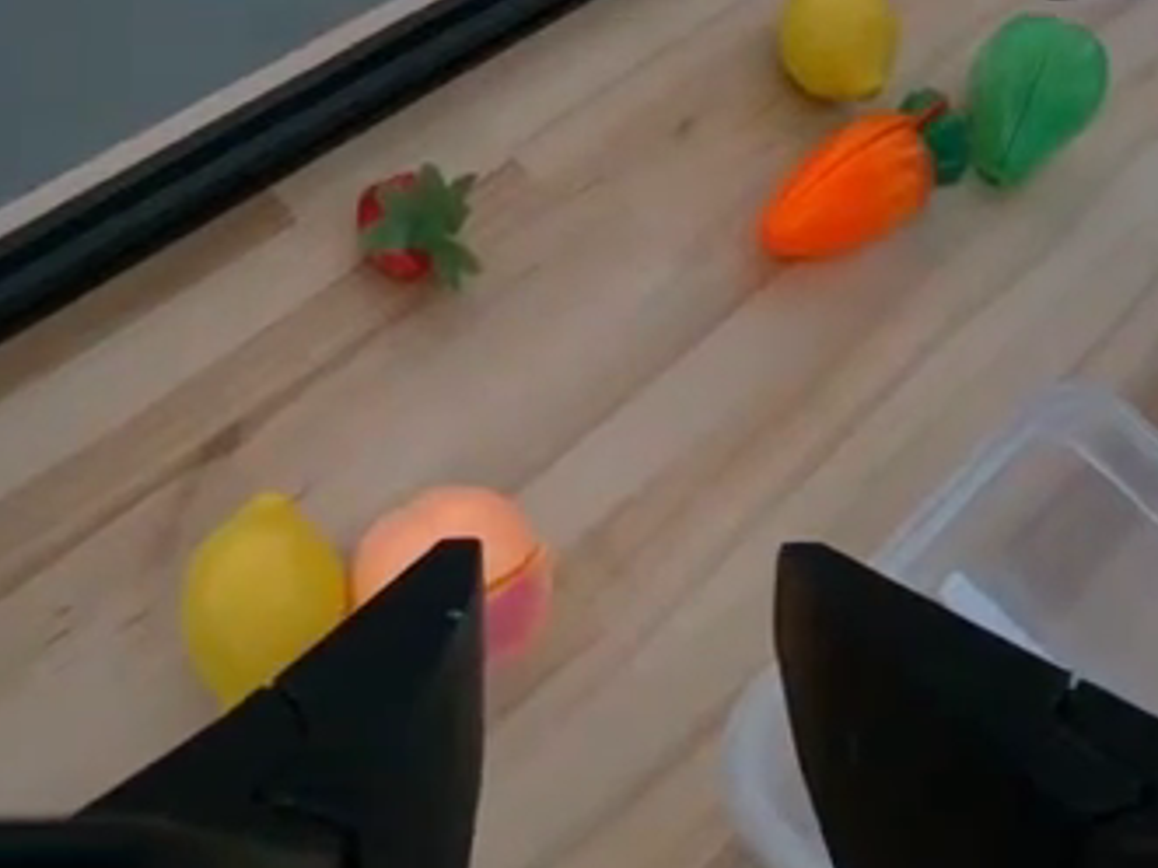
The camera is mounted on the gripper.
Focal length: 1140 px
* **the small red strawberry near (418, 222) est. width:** 33 millimeters
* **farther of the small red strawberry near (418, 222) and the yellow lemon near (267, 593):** the small red strawberry
